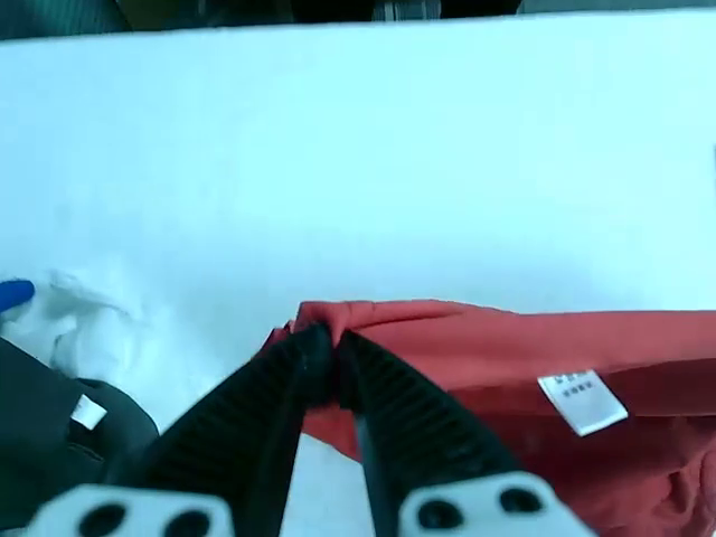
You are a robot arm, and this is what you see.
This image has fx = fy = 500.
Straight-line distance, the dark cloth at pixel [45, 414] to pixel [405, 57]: 14.0 inches.
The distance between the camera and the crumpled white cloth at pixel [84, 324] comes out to 13.5 inches.
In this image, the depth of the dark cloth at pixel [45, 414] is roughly 10.4 inches.
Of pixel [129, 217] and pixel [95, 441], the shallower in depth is pixel [95, 441].
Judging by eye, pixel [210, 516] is 2.8 inches from the camera.
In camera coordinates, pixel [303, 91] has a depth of 16.1 inches.
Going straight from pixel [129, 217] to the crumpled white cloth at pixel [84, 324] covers 3.4 inches.
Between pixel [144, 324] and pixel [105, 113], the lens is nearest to pixel [144, 324].
